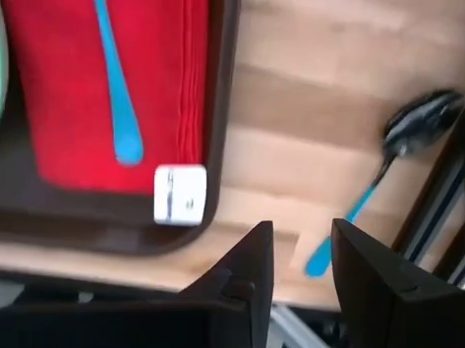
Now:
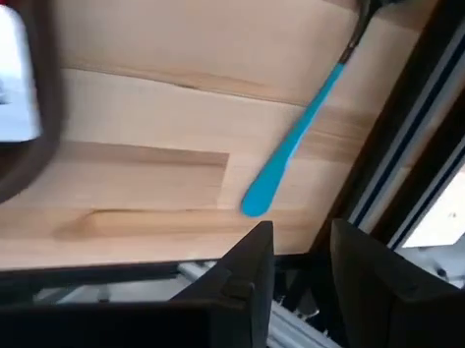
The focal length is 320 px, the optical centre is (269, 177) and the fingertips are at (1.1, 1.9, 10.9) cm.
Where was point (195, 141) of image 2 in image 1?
[279, 225]
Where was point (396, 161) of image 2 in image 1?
[420, 249]
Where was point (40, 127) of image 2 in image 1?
[202, 217]
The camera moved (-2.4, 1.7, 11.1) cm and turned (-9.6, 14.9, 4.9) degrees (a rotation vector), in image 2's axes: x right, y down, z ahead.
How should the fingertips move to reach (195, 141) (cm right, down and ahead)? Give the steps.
In image 1: (279, 225)
Lens distortion: small
With the camera's turn undone = (279, 225) rotated by (9.6, -14.9, -4.9) degrees = (197, 174)
Disparity in y = 174 - 141 = 33 px
Pixels from centre = 174 - 177 = -3 px
Depth = (focal length · move down - pixels from centre · move ahead) / disparity = (320 · 1.7 - (-3) · 11.1) / 33 = (544 - (-33.3)) / 33 = 577.3 / 33 = 17.5 cm
Right of the camera = (x - centre x) · depth / focal length = (195 - 269) · 17.5 / 320 = -4.0 cm
Down from the camera = (y - centre y) · depth / focal length = (141 - 177) · 17.5 / 320 = -2.0 cm
From the fingertips = (right, down, depth) - fingertips = (-4.0, -2.0, 17.5) - (1.1, 1.9, 10.9) = (-5.1, -3.9, 6.6) cm
Is that point where the fingertips would close? no
